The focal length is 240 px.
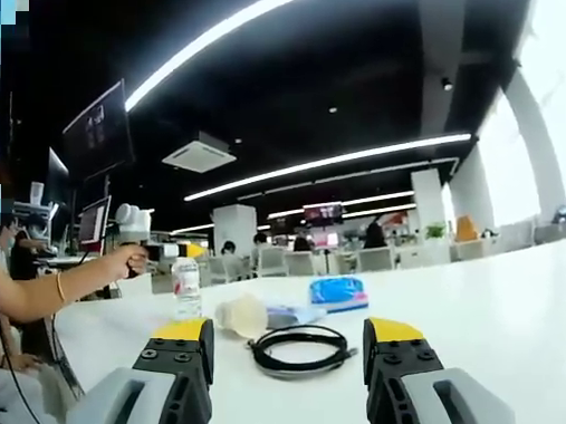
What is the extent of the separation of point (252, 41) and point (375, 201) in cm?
474.7

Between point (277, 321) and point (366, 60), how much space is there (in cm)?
301.3

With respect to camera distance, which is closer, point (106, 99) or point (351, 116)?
point (106, 99)

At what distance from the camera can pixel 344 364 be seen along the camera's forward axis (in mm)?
239

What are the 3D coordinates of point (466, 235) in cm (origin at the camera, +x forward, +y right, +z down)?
(290.1, 287.2, 36.3)

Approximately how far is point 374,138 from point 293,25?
2.92 m

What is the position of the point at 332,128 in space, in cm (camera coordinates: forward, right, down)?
(386.6, 84.7, -143.8)

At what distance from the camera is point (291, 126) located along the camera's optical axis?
3720 mm

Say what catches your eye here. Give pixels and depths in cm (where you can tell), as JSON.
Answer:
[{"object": "blue packet", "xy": [338, 291], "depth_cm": 50.9}, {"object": "white table", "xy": [507, 312]}, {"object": "coiled black cable", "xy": [299, 349]}]

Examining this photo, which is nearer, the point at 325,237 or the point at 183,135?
the point at 183,135

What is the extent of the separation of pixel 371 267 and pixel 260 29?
3.08 m

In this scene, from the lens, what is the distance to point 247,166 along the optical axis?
496.7 cm

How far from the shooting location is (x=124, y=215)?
380mm

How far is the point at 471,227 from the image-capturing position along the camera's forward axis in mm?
2860

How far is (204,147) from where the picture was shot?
3668 mm

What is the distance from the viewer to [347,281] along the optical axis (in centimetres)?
53.3

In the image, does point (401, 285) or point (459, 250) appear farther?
point (459, 250)

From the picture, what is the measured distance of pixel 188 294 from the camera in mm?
450
